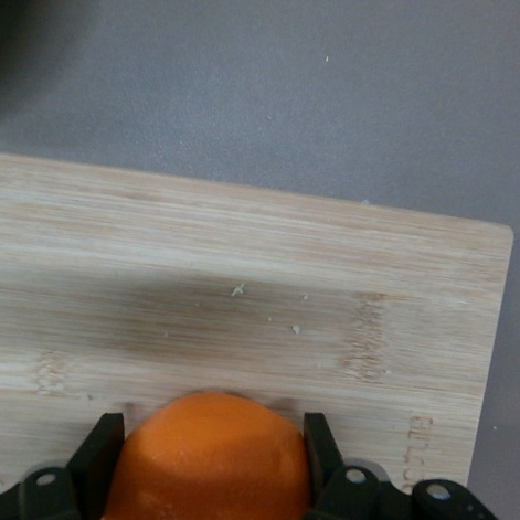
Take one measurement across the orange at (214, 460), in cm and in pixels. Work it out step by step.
Real span ~ 5.9 cm
Opposite edges: (119, 460), (306, 460)
Span in the image = 306 - 119 = 187 px
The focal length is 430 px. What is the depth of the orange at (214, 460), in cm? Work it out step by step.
Distance = focal length * real span / span in the image = 430 * 5.9 / 187 = 13.6 cm
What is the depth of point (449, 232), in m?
0.172
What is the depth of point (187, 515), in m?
0.120
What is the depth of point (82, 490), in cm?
11.9
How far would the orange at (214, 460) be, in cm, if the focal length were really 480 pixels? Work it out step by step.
Distance = focal length * real span / span in the image = 480 * 5.9 / 187 = 15.1 cm
